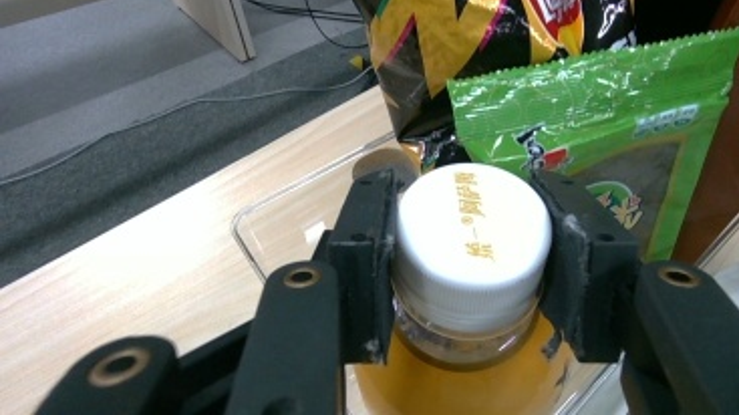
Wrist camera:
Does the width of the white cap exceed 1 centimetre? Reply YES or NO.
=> YES
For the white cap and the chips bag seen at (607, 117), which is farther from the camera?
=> The chips bag
